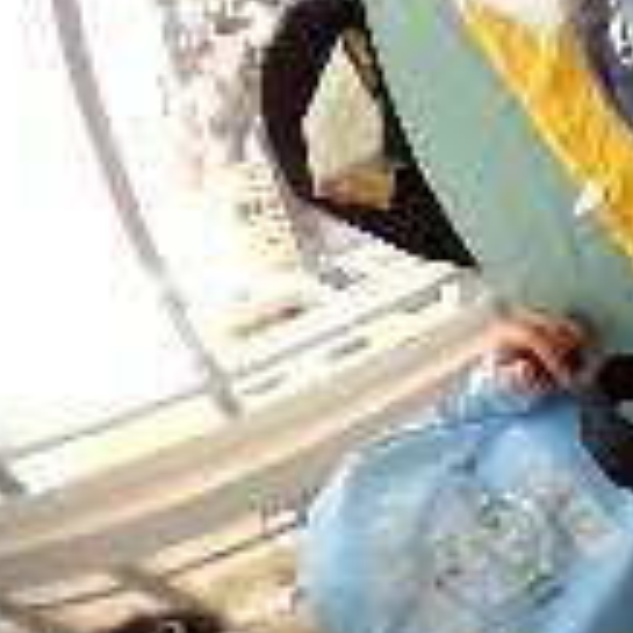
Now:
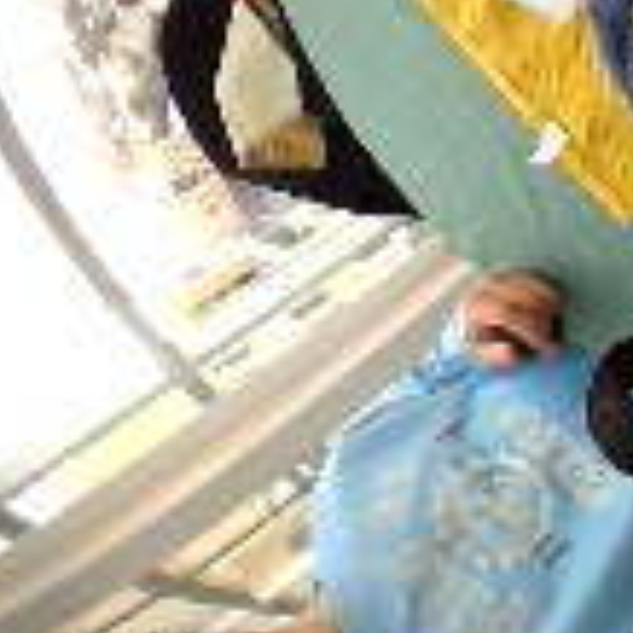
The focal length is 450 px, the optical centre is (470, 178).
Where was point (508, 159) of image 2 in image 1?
[554, 210]
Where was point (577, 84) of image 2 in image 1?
[618, 143]
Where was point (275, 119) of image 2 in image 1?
[355, 157]
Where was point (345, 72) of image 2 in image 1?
[424, 122]
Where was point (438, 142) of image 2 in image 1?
[496, 189]
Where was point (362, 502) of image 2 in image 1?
[364, 517]
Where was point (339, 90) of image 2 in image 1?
[417, 137]
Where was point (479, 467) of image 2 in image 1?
[484, 502]
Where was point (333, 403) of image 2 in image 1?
[355, 434]
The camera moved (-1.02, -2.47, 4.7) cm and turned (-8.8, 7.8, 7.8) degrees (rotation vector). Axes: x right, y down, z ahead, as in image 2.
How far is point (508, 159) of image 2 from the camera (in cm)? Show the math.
In image 1: (554, 210)
Lens distortion: small
Without the rotation = (554, 210) rotated by (8.8, -7.8, -7.8) degrees = (491, 133)
Shift in y = 133 - 159 = -26 px
Pixels from centre = 133 - 178 = -45 px
Depth = (focal length · move down - pixels from centre · move ahead) / shift = (450 · (-2.47) - (-45) · 4.7) / (-26) = (-1111.5 - (-211.5)) / (-26) = -900 / (-26) = 34.6 cm
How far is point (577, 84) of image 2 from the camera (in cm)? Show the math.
In image 1: (618, 143)
Lens distortion: small
Without the rotation = (618, 143) rotated by (8.8, -7.8, -7.8) degrees = (545, 59)
Shift in x = 545 - 577 = -32 px
Pixels from centre = 545 - 470 = 75 px
Depth = (focal length · move right - pixels from centre · move ahead) / shift = (450 · (-1.02) - 75 · 4.7) / (-32) = (-459 - 352.5) / (-32) = -811.5 / (-32) = 25.4 cm
